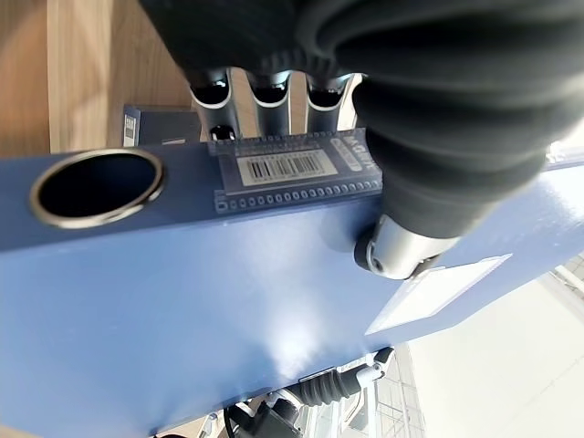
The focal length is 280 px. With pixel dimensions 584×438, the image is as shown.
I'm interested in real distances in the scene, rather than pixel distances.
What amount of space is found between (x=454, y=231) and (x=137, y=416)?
0.261m

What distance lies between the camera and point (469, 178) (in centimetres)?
6.1

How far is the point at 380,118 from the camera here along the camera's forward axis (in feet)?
0.213

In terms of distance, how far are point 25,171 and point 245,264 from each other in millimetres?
76

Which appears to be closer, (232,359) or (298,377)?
(232,359)

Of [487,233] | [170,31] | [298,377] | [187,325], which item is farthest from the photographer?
[298,377]

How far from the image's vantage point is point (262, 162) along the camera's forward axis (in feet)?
0.323

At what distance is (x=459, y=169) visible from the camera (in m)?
0.061

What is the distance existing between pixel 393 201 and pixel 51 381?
15.7 centimetres

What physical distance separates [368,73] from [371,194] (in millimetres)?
39

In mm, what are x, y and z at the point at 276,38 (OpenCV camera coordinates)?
(-5, -47, 68)

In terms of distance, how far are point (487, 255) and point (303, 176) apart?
14.2 cm

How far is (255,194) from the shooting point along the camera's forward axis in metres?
0.089

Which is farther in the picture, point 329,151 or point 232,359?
point 232,359

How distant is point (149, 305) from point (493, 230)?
0.166 m

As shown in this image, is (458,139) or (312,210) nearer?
(458,139)

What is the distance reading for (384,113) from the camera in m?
0.064

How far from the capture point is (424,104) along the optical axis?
56 millimetres

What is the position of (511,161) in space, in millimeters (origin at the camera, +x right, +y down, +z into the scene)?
(43, -14, 57)

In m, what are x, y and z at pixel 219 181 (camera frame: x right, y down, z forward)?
(-0.025, -0.017, 0.091)

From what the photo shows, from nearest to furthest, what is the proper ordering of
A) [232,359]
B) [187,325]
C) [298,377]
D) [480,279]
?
[187,325] → [232,359] → [480,279] → [298,377]

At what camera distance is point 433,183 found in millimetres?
65

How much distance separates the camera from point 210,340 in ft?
0.479
